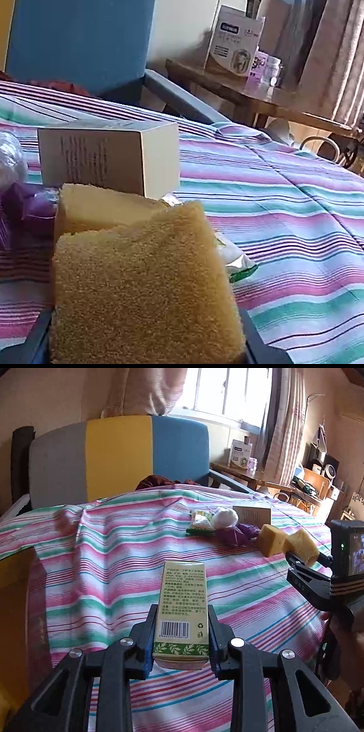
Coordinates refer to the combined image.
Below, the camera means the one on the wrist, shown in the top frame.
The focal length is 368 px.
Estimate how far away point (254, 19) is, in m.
1.023
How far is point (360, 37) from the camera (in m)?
1.210
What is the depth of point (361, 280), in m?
0.272
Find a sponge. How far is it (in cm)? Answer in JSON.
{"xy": [142, 309], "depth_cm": 10.1}
